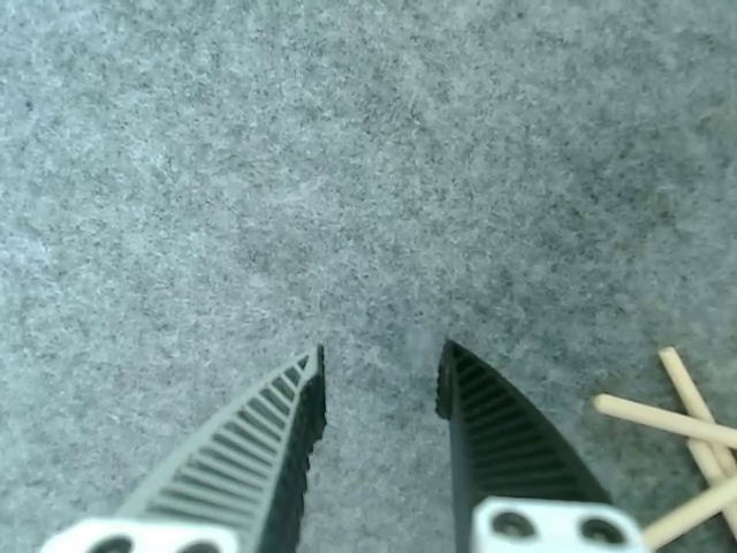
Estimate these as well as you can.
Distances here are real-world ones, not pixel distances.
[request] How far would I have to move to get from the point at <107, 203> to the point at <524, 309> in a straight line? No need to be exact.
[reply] About 13 centimetres.
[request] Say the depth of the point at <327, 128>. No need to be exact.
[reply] It's roughly 15 centimetres from the lens.
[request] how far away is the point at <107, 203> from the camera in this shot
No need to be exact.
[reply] 15 centimetres, roughly.
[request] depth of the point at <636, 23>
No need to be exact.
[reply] It's roughly 15 centimetres from the lens.
